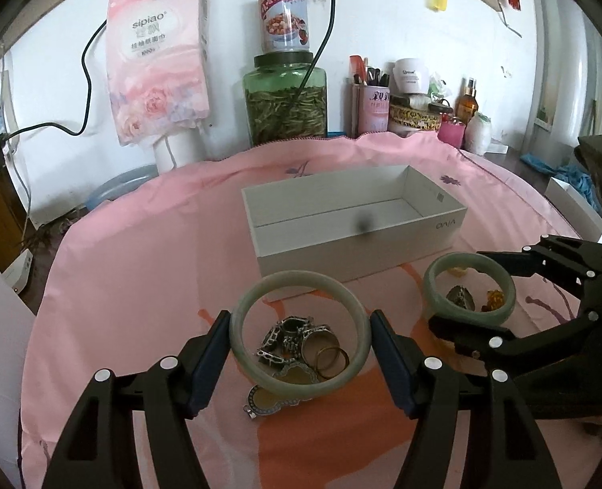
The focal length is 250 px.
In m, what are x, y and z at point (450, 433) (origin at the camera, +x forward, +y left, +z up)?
(0.040, -0.039, -0.048)

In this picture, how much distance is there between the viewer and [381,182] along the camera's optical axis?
0.838 feet

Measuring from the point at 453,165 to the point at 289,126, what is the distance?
284 millimetres

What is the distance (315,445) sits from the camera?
101mm

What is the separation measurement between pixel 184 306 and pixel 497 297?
9.93 inches

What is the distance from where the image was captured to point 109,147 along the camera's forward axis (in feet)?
1.018

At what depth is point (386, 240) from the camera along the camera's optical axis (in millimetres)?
173

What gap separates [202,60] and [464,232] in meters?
0.368

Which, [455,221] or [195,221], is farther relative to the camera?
[195,221]

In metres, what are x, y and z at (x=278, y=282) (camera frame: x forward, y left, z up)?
(0.129, 0.012, -0.020)

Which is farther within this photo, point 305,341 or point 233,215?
point 233,215

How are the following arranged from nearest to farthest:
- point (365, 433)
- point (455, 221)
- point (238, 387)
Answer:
1. point (365, 433)
2. point (238, 387)
3. point (455, 221)

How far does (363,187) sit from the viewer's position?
9.98 inches

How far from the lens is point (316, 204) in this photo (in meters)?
0.248

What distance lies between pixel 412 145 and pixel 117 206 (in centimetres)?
46.4

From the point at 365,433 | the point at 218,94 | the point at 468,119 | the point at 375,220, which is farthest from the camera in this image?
the point at 468,119

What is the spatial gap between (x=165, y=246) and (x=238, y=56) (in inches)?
12.19

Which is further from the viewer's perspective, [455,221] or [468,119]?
[468,119]

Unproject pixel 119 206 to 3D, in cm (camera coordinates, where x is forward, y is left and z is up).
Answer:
(25.4, 23.7, 5.1)

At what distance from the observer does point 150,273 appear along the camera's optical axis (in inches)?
7.90

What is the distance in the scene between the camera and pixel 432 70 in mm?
374

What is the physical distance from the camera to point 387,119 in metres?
0.379

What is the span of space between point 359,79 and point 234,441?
18.90 inches
